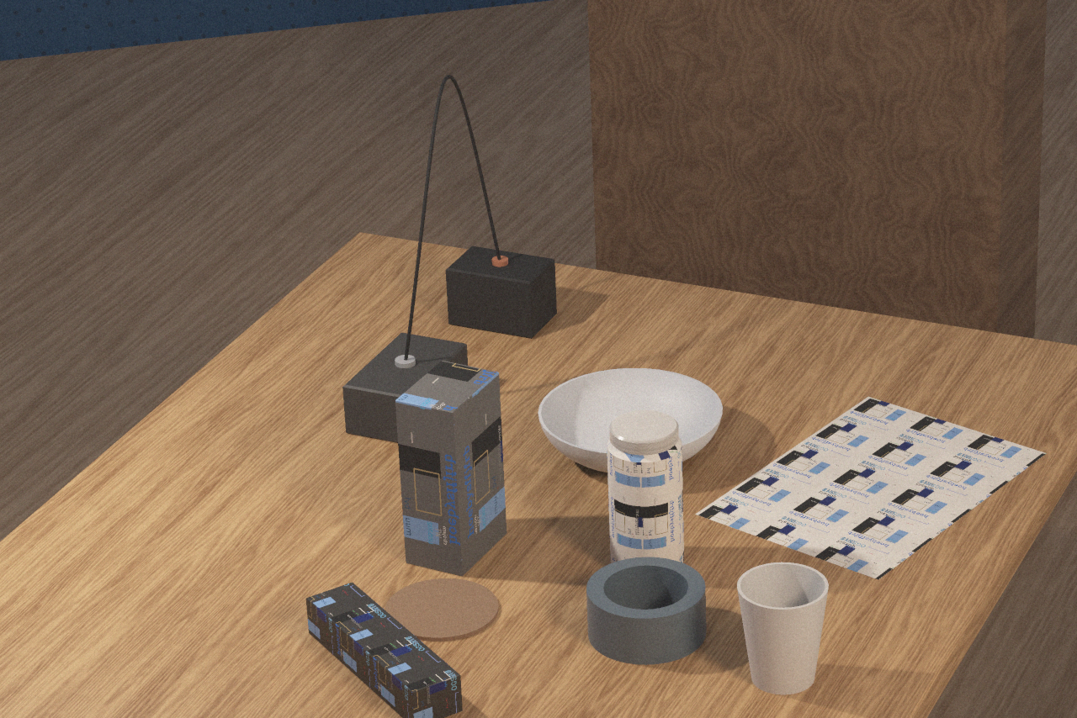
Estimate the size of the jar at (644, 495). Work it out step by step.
Actual size: about 13.4 cm
Edges: (643, 410), (646, 555)
Size in pixels = sqrt((646 - 643)^2 + (555 - 410)^2) = 145 px
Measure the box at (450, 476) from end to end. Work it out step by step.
Actual size: about 19.9 cm
Edges: (445, 361), (456, 575)
Size in pixels = sqrt((456 - 445)^2 + (575 - 361)^2) = 214 px
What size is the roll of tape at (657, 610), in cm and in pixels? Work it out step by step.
Actual size: about 10.4 cm
Edges: (587, 610), (705, 610)
Size in pixels = 705 - 587 = 118 px
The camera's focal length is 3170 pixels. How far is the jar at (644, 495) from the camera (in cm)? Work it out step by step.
Depth = focal length * actual size / size in pixels = 3170 * 13.4 / 145 = 293.0 cm
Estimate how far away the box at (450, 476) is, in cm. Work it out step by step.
Depth = focal length * actual size / size in pixels = 3170 * 19.9 / 214 = 294.8 cm
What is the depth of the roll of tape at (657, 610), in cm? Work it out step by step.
Depth = focal length * actual size / size in pixels = 3170 * 10.4 / 118 = 279.4 cm
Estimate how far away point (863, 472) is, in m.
3.104
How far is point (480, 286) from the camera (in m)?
3.390
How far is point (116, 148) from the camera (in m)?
5.513
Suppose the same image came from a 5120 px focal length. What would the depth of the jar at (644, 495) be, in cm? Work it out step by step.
Depth = focal length * actual size / size in pixels = 5120 * 13.4 / 145 = 473.2 cm
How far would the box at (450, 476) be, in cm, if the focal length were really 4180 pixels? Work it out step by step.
Depth = focal length * actual size / size in pixels = 4180 * 19.9 / 214 = 388.7 cm
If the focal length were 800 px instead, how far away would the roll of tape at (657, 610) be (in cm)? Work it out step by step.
Depth = focal length * actual size / size in pixels = 800 * 10.4 / 118 = 70.5 cm
